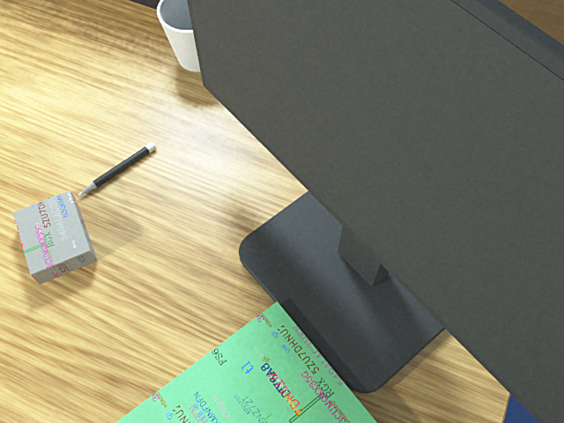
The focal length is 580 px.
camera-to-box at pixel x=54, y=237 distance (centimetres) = 63.7
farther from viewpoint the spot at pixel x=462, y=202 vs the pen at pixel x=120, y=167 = pen at pixel x=120, y=167
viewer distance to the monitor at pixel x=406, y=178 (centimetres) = 41.5
